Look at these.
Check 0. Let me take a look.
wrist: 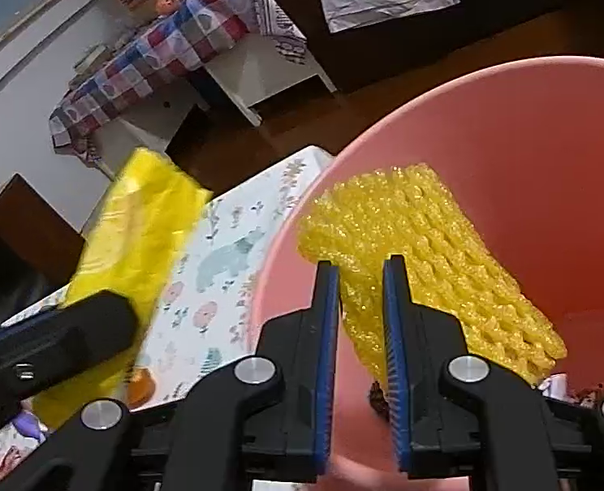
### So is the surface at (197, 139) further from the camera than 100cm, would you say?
Yes.

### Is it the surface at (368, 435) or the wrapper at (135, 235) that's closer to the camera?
The wrapper at (135, 235).

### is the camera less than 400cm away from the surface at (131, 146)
Yes.

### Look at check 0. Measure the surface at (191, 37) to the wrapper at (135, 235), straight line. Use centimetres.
156cm.

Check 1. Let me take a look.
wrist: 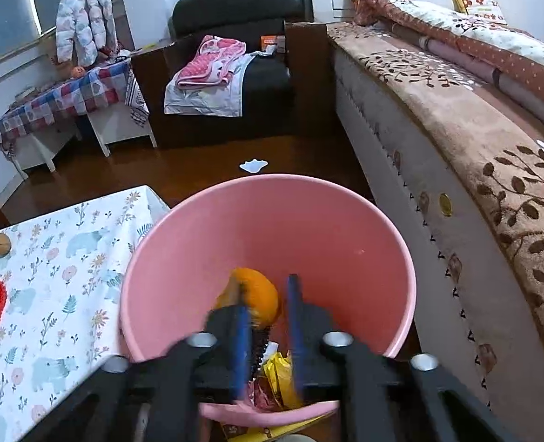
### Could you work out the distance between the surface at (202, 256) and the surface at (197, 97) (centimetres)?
108cm.

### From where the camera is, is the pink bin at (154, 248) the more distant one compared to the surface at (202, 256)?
No.

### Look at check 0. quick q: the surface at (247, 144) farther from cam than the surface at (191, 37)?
Yes.

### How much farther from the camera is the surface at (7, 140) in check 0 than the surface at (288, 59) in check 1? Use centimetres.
79cm.

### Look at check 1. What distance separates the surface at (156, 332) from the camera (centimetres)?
21cm.

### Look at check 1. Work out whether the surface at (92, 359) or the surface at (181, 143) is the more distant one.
The surface at (181, 143).

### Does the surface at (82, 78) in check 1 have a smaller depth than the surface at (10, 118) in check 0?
Yes.

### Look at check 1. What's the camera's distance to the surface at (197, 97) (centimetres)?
116cm.

